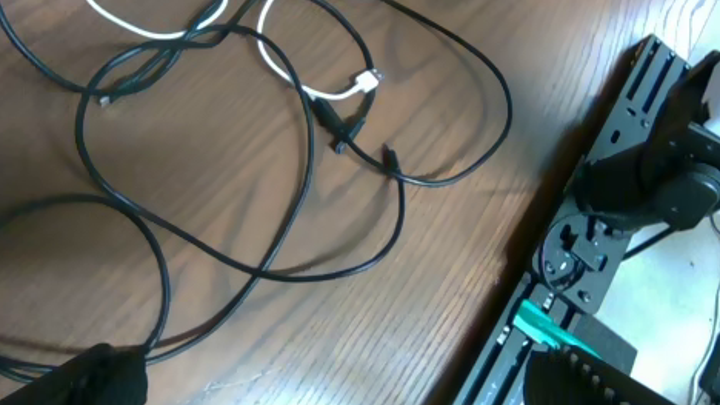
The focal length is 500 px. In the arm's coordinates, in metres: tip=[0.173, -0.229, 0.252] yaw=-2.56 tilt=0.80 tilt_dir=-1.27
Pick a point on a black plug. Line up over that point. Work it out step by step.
Black plug: pixel (339, 120)
Spot straight below the gripper: (230, 358)
Gap right in the picture ~ 0.071 m
Gap up in the picture ~ 0.179 m
Picture right, in the arm's axes = (cos(yaw), sin(yaw)) = (cos(-2.56), sin(-2.56)) = (-0.836, -0.549)
Picture up, in the arm's axes = (-sin(yaw), cos(yaw)) = (0.549, -0.836)
Move = gap right * picture right + gap up * picture up = 0.071 * (-0.836, -0.549) + 0.179 * (0.549, -0.836) = (0.039, -0.189) m
Target = tip + move = (0.173, -0.229) + (0.039, -0.189) = (0.212, -0.418) m
Length of the move = sqrt(0.039**2 + (-0.189)**2) = 0.193 m
Already lined up (within 0.02 m)? 0.193 >= 0.02, so no
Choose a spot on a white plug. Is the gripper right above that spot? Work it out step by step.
White plug: pixel (368, 82)
Spot straight below the gripper: (230, 358)
Gap right in the picture ~ 0.097 m
Gap up in the picture ~ 0.219 m
Picture right, in the arm's axes = (cos(yaw), sin(yaw)) = (cos(-2.56), sin(-2.56)) = (-0.836, -0.549)
Picture up, in the arm's axes = (-sin(yaw), cos(yaw)) = (0.549, -0.836)
Move = gap right * picture right + gap up * picture up = 0.097 * (-0.836, -0.549) + 0.219 * (0.549, -0.836) = (0.039, -0.236) m
Target = tip + move = (0.173, -0.229) + (0.039, -0.236) = (0.212, -0.465) m
Length of the move = sqrt(0.039**2 + (-0.236)**2) = 0.239 m
Lined up (within 0.02 m)? 0.239 >= 0.02, so no
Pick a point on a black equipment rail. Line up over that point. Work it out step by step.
Black equipment rail: pixel (585, 262)
Spot straight below the gripper: (230, 358)
Gap right in the picture ~ 0.266 m
Gap up in the picture ~ 0.073 m
Picture right, in the arm's axes = (cos(yaw), sin(yaw)) = (cos(-2.56), sin(-2.56)) = (-0.836, -0.549)
Picture up, in the arm's axes = (-sin(yaw), cos(yaw)) = (0.549, -0.836)
Move = gap right * picture right + gap up * picture up = 0.266 * (-0.836, -0.549) + 0.073 * (0.549, -0.836) = (-0.182, -0.207) m
Target = tip + move = (0.173, -0.229) + (-0.182, -0.207) = (-0.009, -0.436) m
Length of the move = sqrt((-0.182)**2 + (-0.207)**2) = 0.276 m
Already lined up (within 0.02 m)? 0.276 >= 0.02, so no
